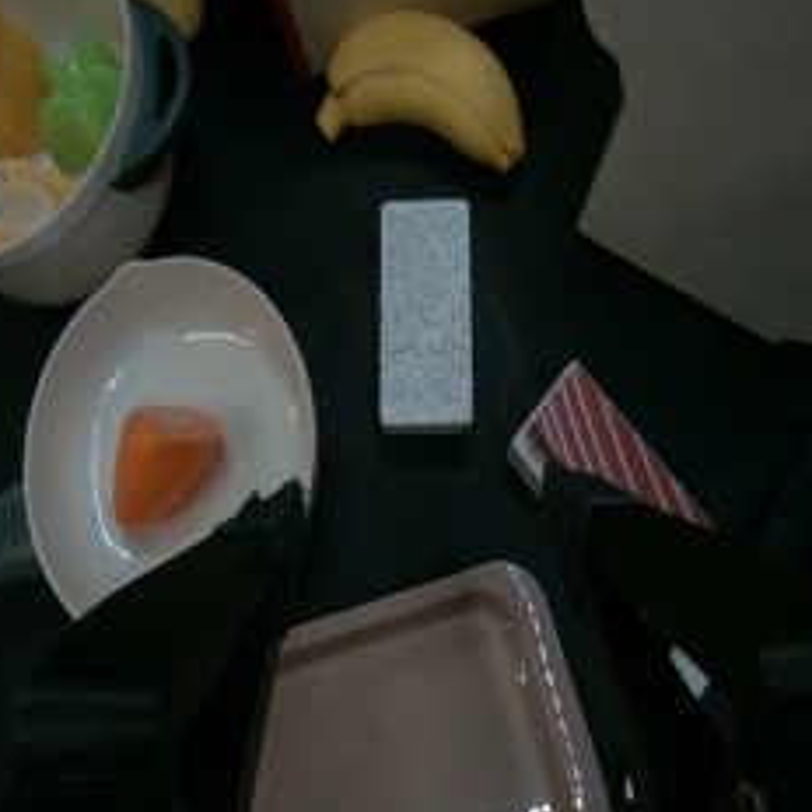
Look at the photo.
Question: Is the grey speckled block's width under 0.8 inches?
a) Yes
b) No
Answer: b) No

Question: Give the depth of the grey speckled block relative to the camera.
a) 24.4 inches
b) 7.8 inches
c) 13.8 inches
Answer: b) 7.8 inches

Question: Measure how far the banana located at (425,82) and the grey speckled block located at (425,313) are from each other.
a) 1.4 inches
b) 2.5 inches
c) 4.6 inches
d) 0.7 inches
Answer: b) 2.5 inches

